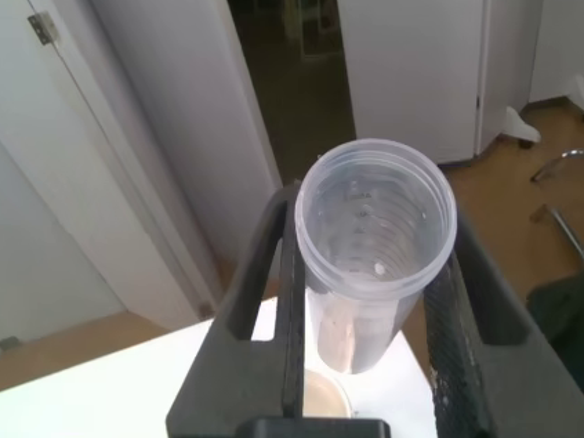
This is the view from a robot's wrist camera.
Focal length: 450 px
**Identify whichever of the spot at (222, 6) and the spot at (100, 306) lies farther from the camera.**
The spot at (100, 306).

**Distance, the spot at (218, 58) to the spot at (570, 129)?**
Approximately 136.6 cm.

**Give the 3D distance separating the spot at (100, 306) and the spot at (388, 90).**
It comes to 112.4 cm.

